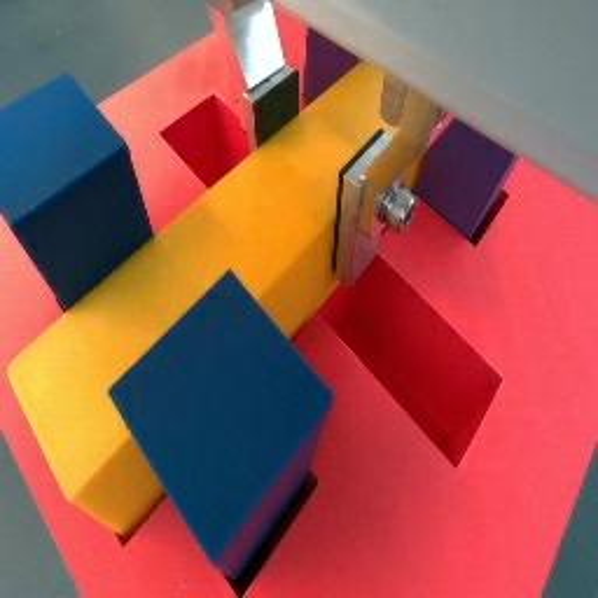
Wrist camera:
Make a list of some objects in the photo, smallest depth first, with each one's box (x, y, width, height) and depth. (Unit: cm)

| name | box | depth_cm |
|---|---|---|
| blue rectangular block | [110, 273, 222, 306] | 6.5 |
| blue rectangular block | [0, 75, 152, 233] | 8.3 |
| purple block | [413, 119, 103, 124] | 14.7 |
| purple block | [304, 30, 56, 70] | 17.1 |

